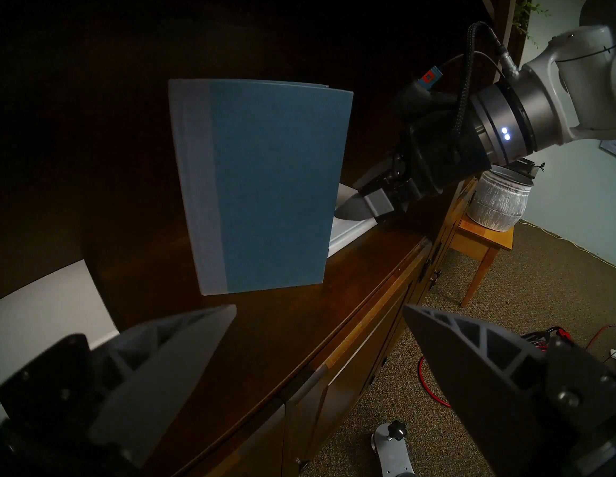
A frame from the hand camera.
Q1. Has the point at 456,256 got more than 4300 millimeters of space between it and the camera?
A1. No

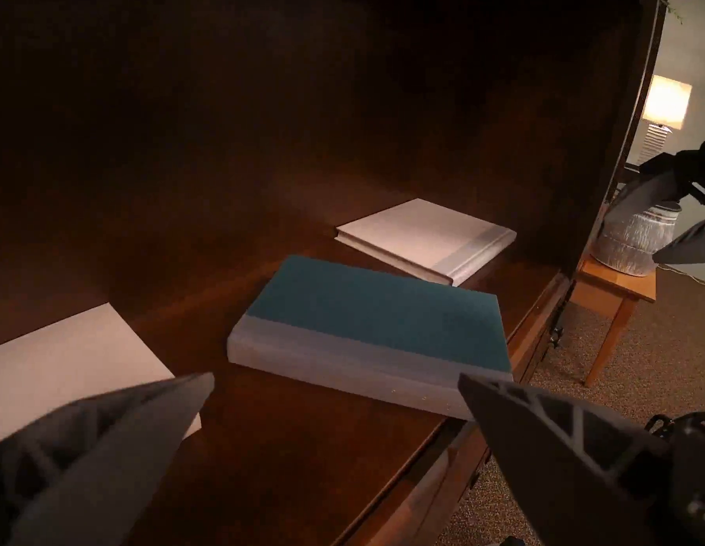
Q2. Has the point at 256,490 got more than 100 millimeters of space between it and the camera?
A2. Yes

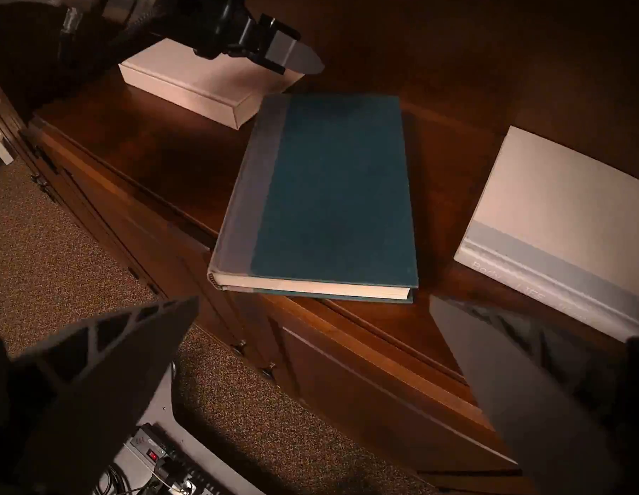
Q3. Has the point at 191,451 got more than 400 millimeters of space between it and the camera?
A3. Yes

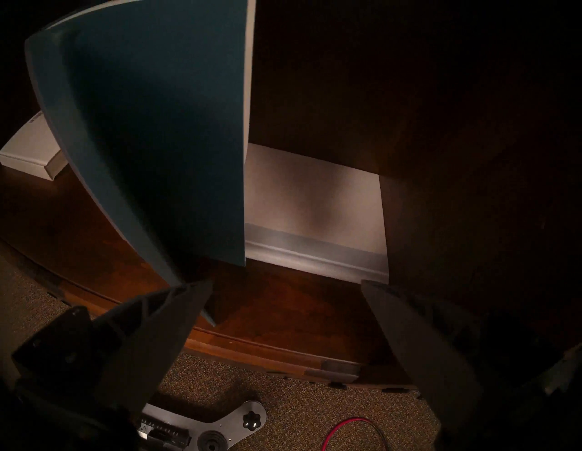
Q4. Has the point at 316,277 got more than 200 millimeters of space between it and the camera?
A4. Yes

